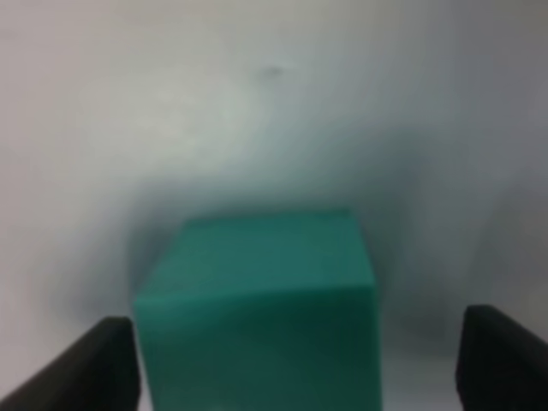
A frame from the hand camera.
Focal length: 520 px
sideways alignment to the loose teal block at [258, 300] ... left: 6 millimetres
